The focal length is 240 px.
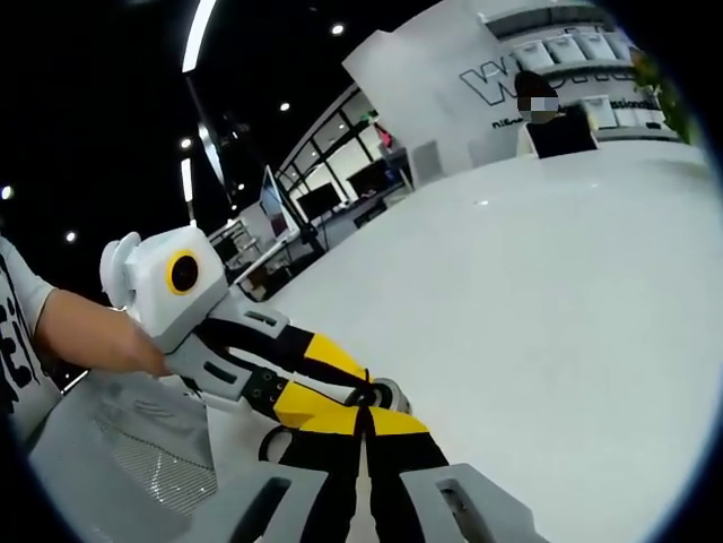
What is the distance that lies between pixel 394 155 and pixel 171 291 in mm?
2419

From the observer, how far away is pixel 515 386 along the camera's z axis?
0.11 m

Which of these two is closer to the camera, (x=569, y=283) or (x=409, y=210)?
(x=569, y=283)

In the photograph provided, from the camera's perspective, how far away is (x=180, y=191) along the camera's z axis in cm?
246.3

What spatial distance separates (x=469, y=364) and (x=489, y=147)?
7.196 ft

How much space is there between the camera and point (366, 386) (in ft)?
0.47

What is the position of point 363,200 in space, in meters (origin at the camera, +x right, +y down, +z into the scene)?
(-0.007, -0.795, 2.080)

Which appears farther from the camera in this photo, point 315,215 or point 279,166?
point 279,166

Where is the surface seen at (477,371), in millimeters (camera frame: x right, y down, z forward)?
(73, 54, 136)

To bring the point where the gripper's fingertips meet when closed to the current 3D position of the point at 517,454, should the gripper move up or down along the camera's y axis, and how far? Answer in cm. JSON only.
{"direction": "down", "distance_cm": 1.9}

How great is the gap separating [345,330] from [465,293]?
13.8 centimetres

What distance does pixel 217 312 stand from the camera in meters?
0.15

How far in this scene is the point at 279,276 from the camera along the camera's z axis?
2861mm

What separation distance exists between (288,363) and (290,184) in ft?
15.89

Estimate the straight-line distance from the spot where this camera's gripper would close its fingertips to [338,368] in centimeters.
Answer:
2.8

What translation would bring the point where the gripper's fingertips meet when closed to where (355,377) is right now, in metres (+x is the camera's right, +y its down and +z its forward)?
(-0.009, -0.006, 0.016)

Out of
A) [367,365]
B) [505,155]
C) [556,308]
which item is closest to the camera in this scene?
[556,308]

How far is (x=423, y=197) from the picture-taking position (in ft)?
2.45

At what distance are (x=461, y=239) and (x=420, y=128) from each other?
7.139 feet

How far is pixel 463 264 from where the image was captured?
0.850 feet

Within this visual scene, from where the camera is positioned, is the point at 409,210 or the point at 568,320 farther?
the point at 409,210

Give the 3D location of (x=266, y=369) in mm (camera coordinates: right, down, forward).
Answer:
(-59, 49, 129)

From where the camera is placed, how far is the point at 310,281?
1.769ft

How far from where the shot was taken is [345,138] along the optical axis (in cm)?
310.6

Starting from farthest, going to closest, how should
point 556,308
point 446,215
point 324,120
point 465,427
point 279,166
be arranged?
point 279,166 > point 324,120 > point 446,215 > point 556,308 > point 465,427

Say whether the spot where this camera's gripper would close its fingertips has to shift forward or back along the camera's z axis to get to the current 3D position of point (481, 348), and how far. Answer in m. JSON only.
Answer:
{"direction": "forward", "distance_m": 0.023}

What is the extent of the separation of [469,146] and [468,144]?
0.077 feet
